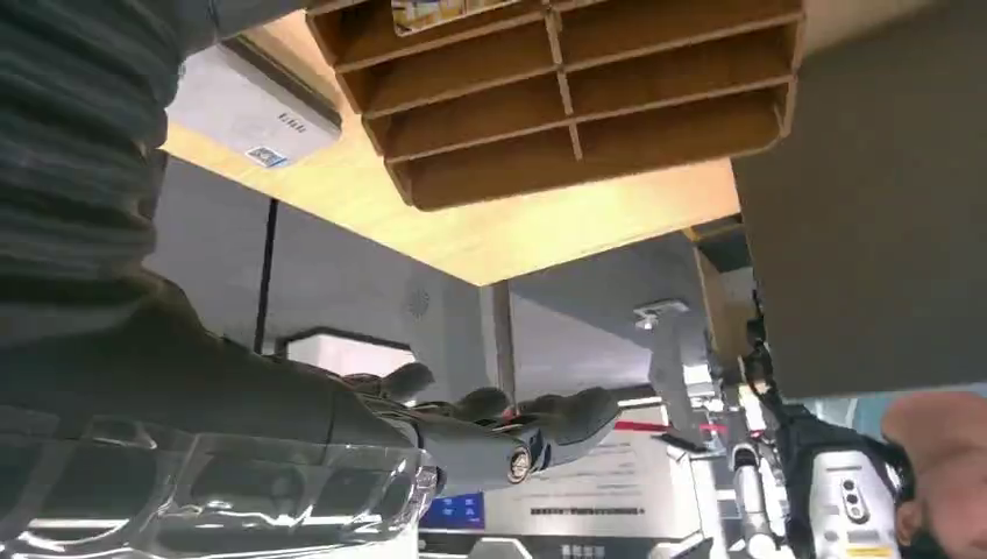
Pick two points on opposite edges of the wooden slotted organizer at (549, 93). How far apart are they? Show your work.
Real size ≈ 21.2 cm
Edge pixels: (352, 104), (793, 104)
Apparent size = 793 - 352 = 441 px
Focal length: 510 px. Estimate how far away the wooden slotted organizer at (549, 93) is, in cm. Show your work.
Distance from the camera = focal length × real size / apparent size = 510 × 21.2 / 441 = 24.5 cm
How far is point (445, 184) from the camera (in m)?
0.293
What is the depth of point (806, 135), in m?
0.353
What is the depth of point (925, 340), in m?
0.270
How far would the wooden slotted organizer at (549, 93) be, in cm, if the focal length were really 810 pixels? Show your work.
Distance from the camera = focal length × real size / apparent size = 810 × 21.2 / 441 = 38.9 cm
